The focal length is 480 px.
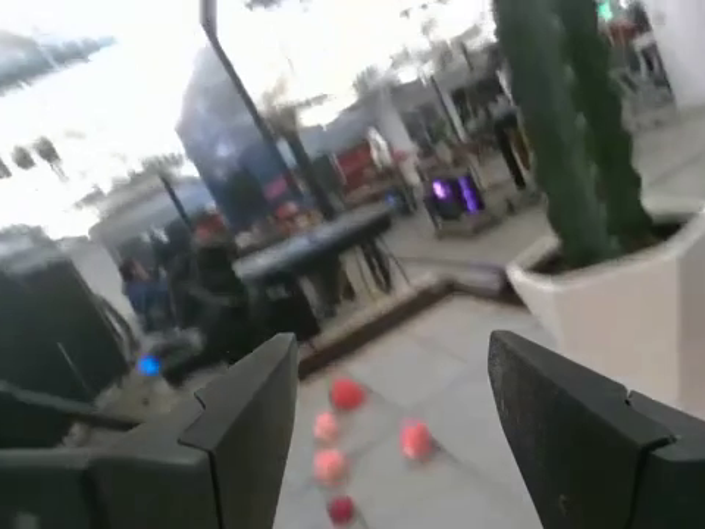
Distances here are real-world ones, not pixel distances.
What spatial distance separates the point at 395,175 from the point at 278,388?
5.127 m

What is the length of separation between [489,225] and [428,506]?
4.566m

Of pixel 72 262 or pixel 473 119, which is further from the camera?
pixel 473 119

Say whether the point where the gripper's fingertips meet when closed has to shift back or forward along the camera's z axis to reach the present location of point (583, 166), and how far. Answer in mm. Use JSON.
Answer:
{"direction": "forward", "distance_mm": 209}

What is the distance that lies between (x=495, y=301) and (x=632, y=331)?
40.5 cm

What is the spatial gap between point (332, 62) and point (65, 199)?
289.7cm

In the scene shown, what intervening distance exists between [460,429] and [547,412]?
1.327 feet

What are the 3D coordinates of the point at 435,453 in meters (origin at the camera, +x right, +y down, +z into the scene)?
(0.077, 0.175, 0.441)

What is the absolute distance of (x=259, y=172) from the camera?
1153 millimetres

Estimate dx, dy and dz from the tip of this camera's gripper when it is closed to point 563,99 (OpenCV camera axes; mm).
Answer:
(127, -126, 201)

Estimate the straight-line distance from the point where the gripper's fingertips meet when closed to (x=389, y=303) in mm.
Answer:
773

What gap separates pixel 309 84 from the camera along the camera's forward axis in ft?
15.678

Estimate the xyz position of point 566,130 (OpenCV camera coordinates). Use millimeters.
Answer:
(141, -89, 315)

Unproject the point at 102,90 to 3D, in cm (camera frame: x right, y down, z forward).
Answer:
(-231.0, -160.4, 434.7)

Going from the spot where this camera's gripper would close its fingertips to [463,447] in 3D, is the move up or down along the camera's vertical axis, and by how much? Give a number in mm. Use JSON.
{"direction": "down", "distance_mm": 146}

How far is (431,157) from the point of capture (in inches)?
200.85

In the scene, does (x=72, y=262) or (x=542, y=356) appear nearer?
(x=542, y=356)

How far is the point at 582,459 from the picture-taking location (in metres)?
0.071

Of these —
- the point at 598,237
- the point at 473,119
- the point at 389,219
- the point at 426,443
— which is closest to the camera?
the point at 598,237

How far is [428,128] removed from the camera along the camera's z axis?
198.33 inches

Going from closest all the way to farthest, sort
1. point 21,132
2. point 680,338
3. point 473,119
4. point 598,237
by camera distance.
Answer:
point 680,338 < point 598,237 < point 21,132 < point 473,119

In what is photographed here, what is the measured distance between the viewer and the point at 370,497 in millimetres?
422

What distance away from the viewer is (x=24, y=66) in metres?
4.138

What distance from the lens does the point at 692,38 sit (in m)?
4.225

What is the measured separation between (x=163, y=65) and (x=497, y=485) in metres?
4.862

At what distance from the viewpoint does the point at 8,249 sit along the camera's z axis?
4372 millimetres

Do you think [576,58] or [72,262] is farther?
[72,262]
